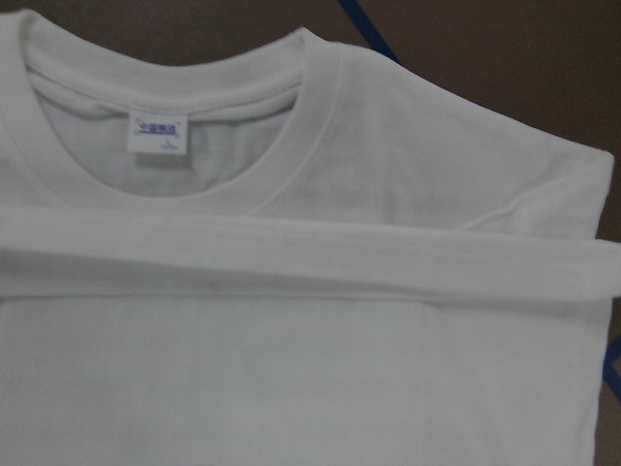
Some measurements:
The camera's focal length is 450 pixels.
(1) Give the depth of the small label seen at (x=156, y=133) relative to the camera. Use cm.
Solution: The small label seen at (x=156, y=133) sits 24 centimeters from the camera.
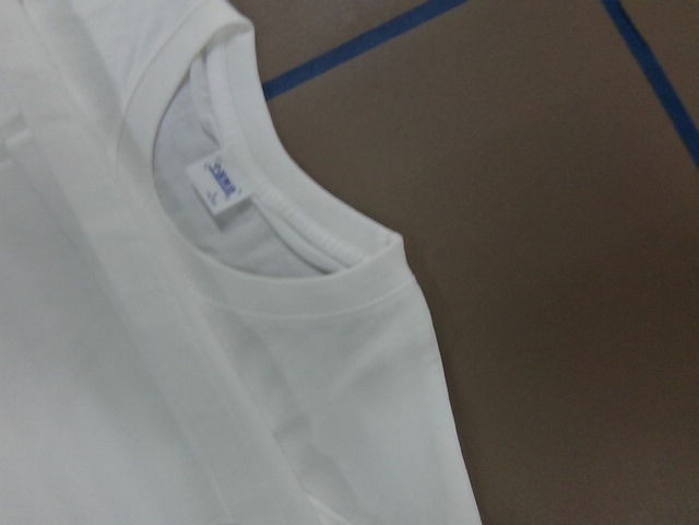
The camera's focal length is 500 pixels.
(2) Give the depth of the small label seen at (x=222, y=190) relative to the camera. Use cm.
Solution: The small label seen at (x=222, y=190) sits 27 centimeters from the camera.
